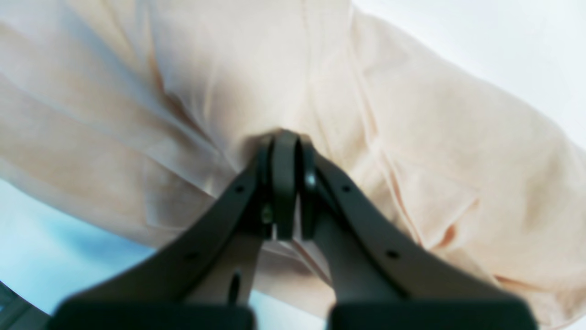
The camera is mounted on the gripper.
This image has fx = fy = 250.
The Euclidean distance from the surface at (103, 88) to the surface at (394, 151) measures 14 centimeters.
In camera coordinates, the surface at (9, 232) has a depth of 14 centimeters.
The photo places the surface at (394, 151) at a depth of 12 centimeters.
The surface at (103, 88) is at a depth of 12 centimeters.
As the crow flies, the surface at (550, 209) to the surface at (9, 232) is 29 centimeters.
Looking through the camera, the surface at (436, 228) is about 12 centimeters away.
